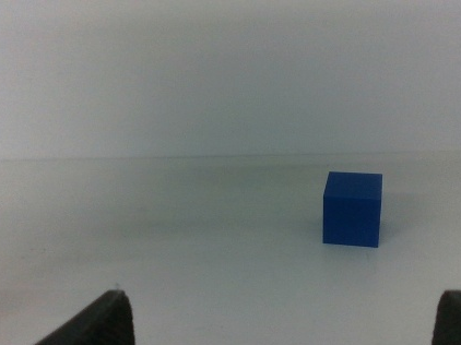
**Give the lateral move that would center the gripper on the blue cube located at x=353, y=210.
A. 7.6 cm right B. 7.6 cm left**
A

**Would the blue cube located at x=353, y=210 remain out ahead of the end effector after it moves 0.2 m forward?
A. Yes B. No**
A

